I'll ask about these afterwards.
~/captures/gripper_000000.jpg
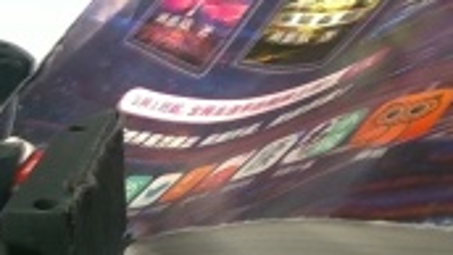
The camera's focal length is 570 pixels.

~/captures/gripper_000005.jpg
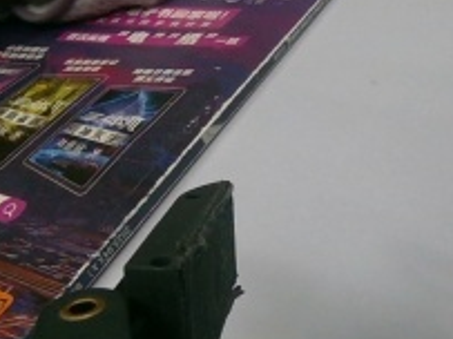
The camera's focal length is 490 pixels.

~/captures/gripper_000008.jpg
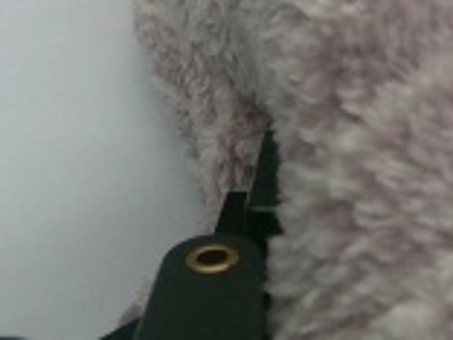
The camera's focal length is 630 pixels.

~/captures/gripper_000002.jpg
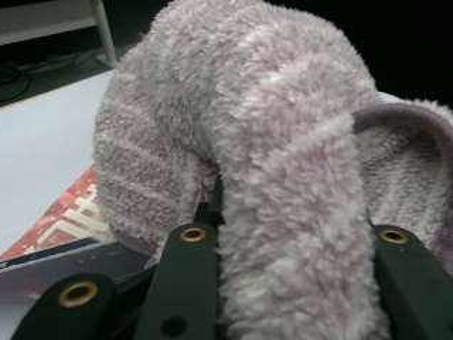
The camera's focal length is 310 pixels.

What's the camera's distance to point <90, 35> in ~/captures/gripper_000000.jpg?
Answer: 8.4 inches
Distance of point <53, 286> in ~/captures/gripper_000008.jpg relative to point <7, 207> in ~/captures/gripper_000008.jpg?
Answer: 0.9 inches
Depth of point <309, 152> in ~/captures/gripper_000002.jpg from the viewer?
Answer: 2.6 inches
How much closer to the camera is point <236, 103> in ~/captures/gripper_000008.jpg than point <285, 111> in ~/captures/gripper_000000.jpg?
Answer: 1.9 inches
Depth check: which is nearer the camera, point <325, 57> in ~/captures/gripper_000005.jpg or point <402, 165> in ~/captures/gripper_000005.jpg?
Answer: Point <402, 165> in ~/captures/gripper_000005.jpg
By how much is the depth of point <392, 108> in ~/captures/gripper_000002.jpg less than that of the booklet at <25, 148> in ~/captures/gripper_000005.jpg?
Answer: 5.5 inches
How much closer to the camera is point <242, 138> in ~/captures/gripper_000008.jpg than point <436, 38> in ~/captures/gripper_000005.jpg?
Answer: 4.7 inches
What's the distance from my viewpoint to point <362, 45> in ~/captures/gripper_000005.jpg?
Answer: 9.5 inches
